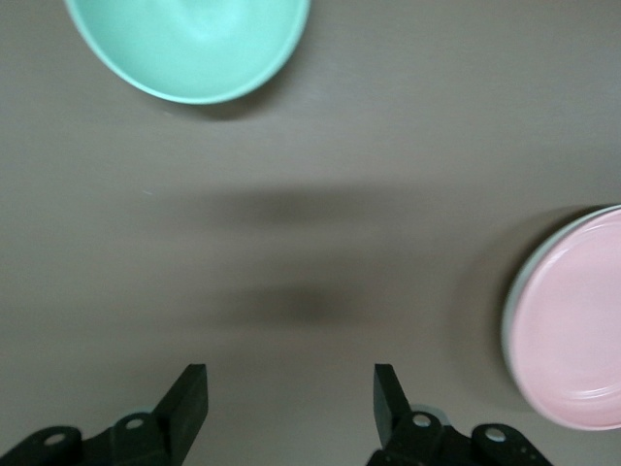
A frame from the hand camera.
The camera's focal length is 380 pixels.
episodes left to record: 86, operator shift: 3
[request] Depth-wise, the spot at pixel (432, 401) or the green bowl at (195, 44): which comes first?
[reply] green bowl at (195, 44)
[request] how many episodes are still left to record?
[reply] 86 episodes
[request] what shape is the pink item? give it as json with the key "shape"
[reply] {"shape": "round"}
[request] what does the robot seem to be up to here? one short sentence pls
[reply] it seems to be handling or sorting some dishes.
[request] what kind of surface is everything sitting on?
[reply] a plain grey surface
